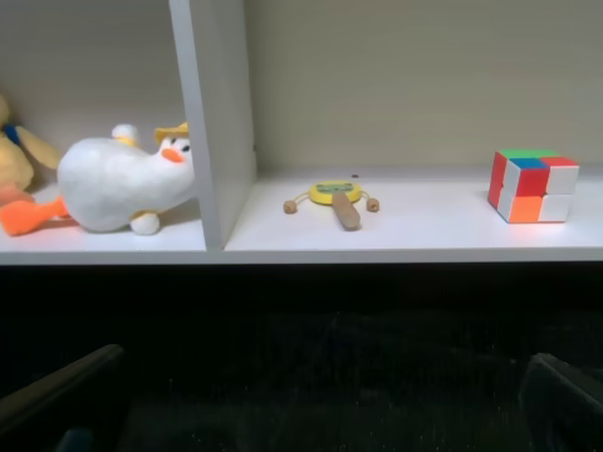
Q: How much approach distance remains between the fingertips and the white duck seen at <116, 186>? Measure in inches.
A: 8.9 in
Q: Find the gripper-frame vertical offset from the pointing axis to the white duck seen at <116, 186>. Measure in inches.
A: 2.0 in down
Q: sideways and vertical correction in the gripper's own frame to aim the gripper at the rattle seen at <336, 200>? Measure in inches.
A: 0.1 in right and 3.3 in down
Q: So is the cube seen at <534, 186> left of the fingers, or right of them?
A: Right
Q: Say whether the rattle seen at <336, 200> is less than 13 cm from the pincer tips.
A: No
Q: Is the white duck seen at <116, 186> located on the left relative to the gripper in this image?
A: Yes
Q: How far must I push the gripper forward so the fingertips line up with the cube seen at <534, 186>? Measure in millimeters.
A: 239 mm
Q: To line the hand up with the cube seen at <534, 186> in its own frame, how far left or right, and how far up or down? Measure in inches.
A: 6.4 in right and 2.1 in down
